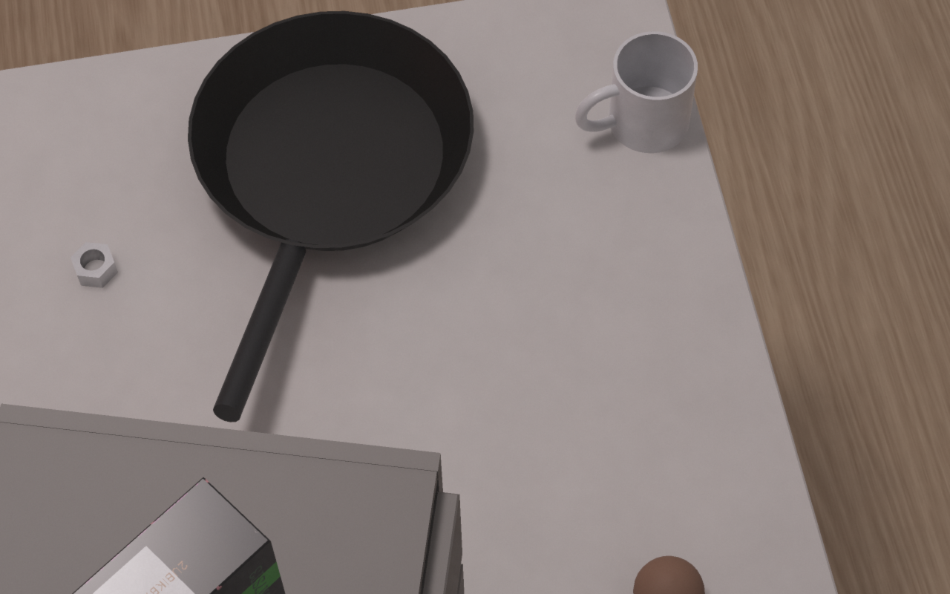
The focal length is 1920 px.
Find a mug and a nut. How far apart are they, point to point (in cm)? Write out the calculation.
Mug: pixel (650, 76), depth: about 166.0 cm
Nut: pixel (90, 255), depth: about 159.1 cm
Difference in the image plane: about 49.6 cm
Depth difference = 166.0 - 159.1 = 6.9 cm
Distance = sqrt(difference in the image plane^2 + depth difference^2) = sqrt(49.6^2 + 6.9^2) = 50.1 cm
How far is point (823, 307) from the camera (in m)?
2.61
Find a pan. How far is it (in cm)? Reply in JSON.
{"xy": [324, 148], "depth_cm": 164.5}
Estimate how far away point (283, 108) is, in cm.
166.6
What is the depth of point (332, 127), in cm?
165.6
